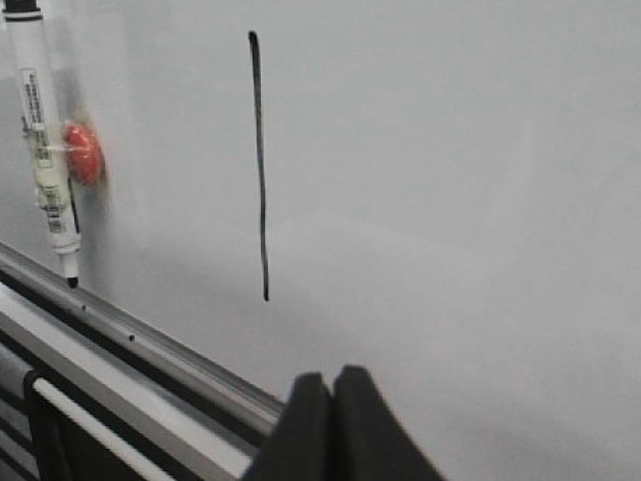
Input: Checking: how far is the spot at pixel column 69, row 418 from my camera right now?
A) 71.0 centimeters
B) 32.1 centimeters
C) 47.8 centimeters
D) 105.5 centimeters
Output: C
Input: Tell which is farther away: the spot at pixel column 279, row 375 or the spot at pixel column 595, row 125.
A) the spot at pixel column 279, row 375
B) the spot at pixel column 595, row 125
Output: A
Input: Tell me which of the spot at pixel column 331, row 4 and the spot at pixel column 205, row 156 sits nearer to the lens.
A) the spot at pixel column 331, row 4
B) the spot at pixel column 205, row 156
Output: A
